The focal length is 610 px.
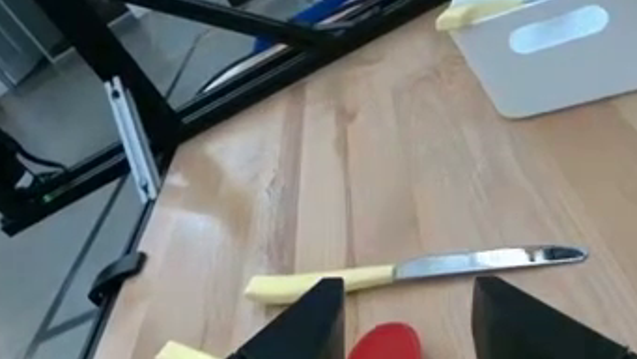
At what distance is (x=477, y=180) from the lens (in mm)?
391

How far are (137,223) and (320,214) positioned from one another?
0.257 metres

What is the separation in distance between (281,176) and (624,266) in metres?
0.319

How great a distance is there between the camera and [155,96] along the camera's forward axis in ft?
2.364

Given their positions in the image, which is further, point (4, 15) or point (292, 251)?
point (4, 15)

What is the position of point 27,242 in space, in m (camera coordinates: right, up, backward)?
(-1.547, -0.335, -3.282)

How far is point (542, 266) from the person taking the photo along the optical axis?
30.9cm

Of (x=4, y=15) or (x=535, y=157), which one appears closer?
(x=535, y=157)

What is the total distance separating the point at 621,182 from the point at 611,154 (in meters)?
0.026

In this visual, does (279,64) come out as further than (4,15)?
No

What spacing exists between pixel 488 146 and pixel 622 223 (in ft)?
0.408

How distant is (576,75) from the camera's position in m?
0.372

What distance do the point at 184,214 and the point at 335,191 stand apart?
0.184 m

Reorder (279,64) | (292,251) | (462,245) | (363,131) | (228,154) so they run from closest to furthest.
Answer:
1. (462,245)
2. (292,251)
3. (363,131)
4. (228,154)
5. (279,64)

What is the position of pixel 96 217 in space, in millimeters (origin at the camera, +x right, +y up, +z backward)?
(-1106, -193, -3073)

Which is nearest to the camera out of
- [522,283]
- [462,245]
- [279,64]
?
[522,283]

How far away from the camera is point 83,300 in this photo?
2.439m

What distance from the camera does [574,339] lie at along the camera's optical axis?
0.076m

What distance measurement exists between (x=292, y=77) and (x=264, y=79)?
33 millimetres

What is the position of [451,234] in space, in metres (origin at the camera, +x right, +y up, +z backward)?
(0.081, -0.034, -0.365)

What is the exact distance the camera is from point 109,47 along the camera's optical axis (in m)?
0.685

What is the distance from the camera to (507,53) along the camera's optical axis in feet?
1.234

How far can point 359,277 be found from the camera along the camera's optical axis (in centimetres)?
37.1
